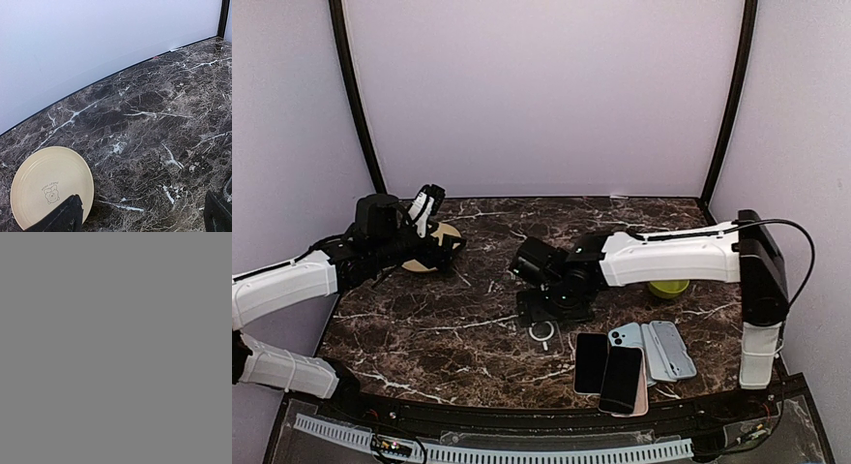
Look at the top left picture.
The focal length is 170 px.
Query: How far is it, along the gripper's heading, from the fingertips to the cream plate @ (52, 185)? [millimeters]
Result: 144 millimeters.
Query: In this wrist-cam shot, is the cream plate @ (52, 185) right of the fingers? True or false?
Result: False.
